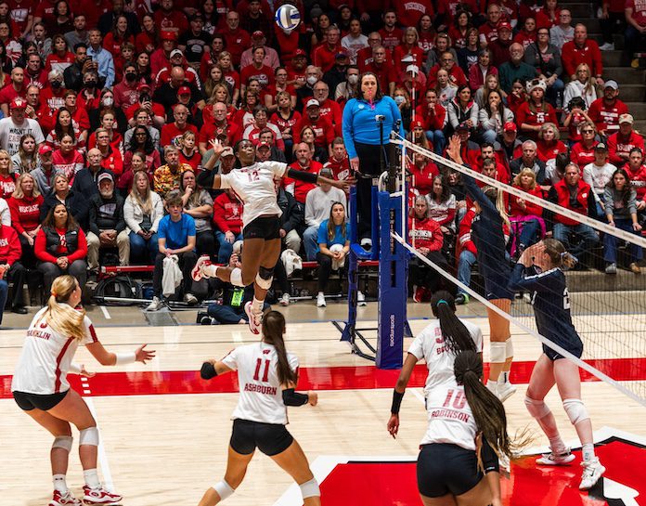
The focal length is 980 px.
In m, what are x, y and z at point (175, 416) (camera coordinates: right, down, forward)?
(-1.41, 1.57, 9.35)

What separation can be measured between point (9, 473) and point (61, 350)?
58.8 inches

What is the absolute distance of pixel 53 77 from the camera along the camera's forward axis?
15.9 m

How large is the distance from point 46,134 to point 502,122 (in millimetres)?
7625

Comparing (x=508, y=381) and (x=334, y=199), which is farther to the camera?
(x=334, y=199)

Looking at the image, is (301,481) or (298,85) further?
(298,85)

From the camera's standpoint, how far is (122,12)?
17781 mm

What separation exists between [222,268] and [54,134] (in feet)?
18.1

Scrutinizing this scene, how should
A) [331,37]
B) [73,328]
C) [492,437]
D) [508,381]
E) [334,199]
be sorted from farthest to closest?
[331,37]
[334,199]
[508,381]
[73,328]
[492,437]

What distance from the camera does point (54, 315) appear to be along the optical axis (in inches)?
276

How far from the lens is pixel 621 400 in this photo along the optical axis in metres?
9.83

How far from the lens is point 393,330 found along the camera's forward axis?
10852 millimetres

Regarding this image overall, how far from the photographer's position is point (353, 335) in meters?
11.9

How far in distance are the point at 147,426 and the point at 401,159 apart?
4.37 metres

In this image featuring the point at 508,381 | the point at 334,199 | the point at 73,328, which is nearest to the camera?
the point at 73,328

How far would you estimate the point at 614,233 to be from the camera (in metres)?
6.75

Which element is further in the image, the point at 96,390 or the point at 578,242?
the point at 578,242

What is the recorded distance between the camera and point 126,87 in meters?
16.5

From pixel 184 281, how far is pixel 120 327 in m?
1.60

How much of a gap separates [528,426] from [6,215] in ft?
26.6

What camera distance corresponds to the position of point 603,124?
17.3 meters

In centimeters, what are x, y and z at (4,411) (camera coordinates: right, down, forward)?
(-311, 155, 950)

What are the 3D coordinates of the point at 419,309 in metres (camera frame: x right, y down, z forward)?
(1.41, 0.83, 14.32)
